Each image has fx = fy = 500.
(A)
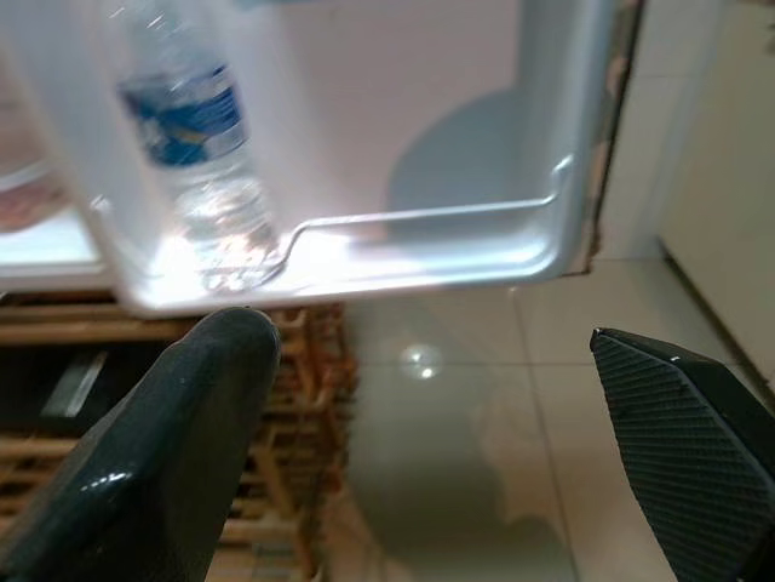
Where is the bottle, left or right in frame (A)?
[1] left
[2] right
[1] left
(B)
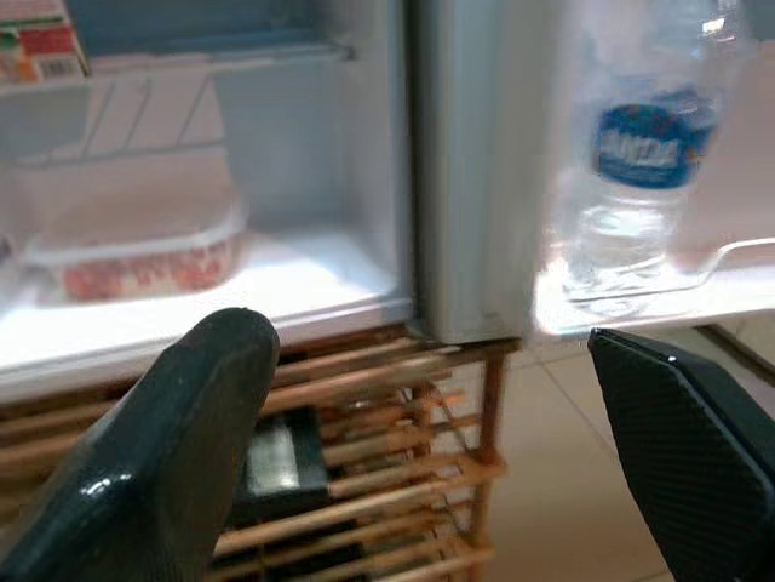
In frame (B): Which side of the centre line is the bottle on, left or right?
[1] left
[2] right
[2] right
